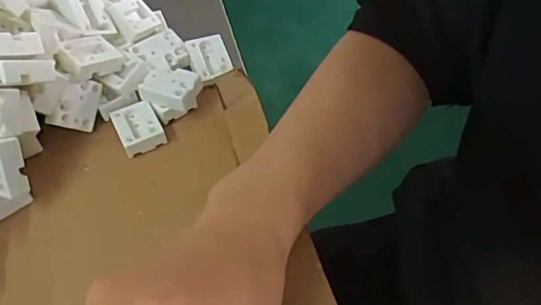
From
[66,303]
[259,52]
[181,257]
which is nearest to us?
[181,257]

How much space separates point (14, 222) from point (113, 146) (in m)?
0.08

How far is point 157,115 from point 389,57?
0.554 feet

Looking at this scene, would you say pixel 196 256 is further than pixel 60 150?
No

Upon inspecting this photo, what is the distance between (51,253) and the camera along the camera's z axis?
12.36 inches

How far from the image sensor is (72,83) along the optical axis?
34.9 cm

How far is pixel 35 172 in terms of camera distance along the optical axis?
35.4cm

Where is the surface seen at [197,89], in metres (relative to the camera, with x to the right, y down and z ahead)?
(-0.052, -0.045, 0.367)

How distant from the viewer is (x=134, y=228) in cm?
32.7

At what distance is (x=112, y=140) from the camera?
0.36m

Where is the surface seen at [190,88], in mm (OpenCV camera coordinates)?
(-56, -45, 360)

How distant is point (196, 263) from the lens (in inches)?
8.45

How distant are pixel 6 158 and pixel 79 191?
0.161 feet

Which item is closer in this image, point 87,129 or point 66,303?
point 66,303

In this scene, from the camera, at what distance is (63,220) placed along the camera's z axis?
32.7 centimetres

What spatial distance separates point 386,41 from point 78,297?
257 mm

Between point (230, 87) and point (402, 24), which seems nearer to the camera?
point (402, 24)

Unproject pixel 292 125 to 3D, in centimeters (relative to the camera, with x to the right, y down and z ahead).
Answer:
(1.4, -1.6, 30.8)

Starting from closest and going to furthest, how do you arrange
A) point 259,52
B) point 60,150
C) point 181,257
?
point 181,257 < point 60,150 < point 259,52

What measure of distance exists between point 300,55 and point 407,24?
154.5cm

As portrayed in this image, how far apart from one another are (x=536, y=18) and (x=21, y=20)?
0.33m

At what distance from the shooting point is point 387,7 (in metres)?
0.35

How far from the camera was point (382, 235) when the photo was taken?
521 millimetres
